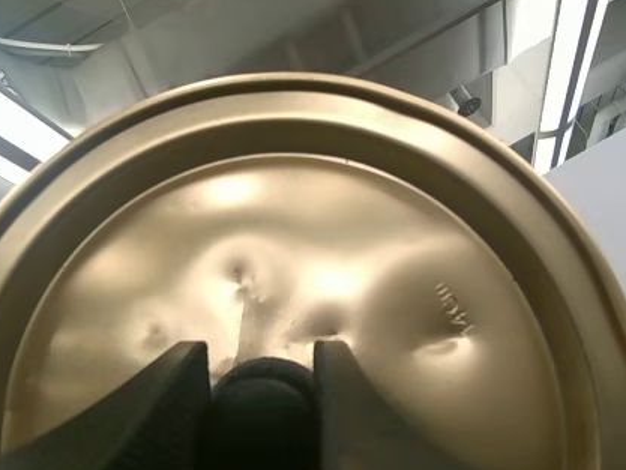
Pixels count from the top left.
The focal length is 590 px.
Given the lid at (329, 241) and the surface at (338, 8), return the one closer to the camera. Reply in plain English. The lid at (329, 241) is closer.
If I'm looking through this camera, how far away is the surface at (424, 302)? In inches, please. Reply in plain English. 5.5 inches from the camera.
Tell me the distance from the viewpoint to the surface at (400, 12). In inches, please. Reply in plain English. It's 66.6 inches away.
